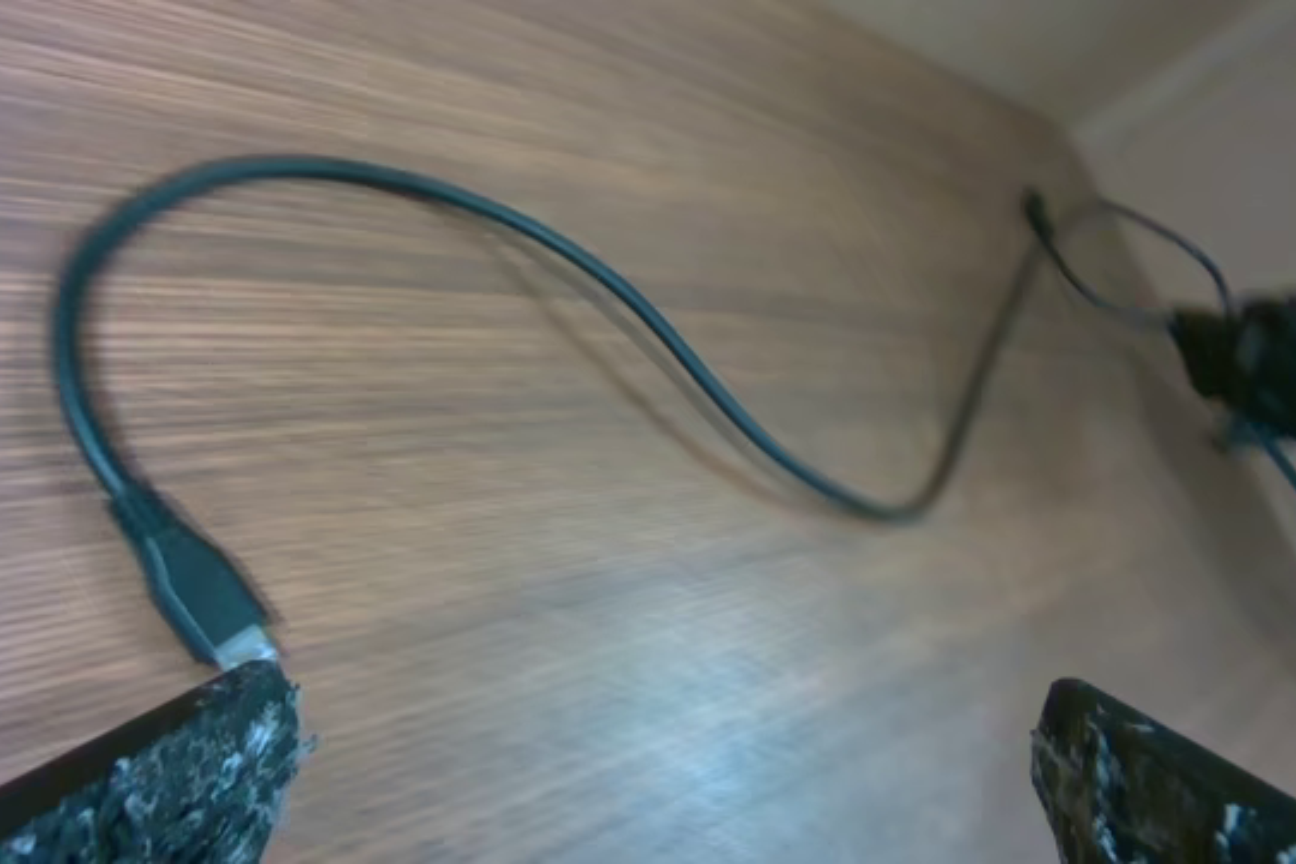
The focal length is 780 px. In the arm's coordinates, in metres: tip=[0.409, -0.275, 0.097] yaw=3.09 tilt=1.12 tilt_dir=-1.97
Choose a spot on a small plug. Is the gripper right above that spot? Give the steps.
Small plug: at (202, 596)
Going straight down, the gripper lands at: (390, 796)
Offset right in the image ≈ -0.048 m
Offset up in the image ≈ 0.036 m
Image right, in the arm's axes = (cos(yaw), sin(yaw)) = (cos(3.09), sin(3.09)) = (-0.999, 0.052)
Image up, in the arm's axes = (-sin(yaw), cos(yaw)) = (-0.052, -0.999)
Move = offset right × image right + offset up × image up = -0.048 × (-0.999, 0.052) + 0.036 × (-0.052, -0.999) = (0.046, -0.038) m
New position = tip + move = (0.409, -0.275) + (0.046, -0.038) = (0.455, -0.313) m
Length of the move = √(0.046² + (-0.038)²) = 0.060 m
Lined up (within 0.02 m)? 0.060 ≥ 0.02, so no
